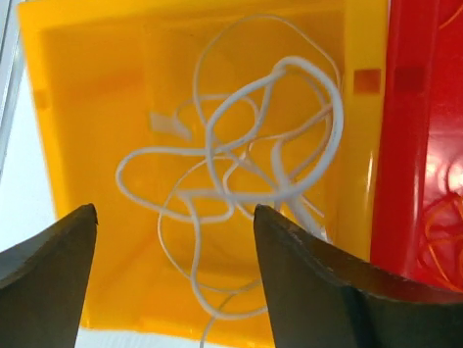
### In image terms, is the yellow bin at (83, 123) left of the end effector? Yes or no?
yes

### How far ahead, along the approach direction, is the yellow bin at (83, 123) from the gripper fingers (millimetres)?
46 mm

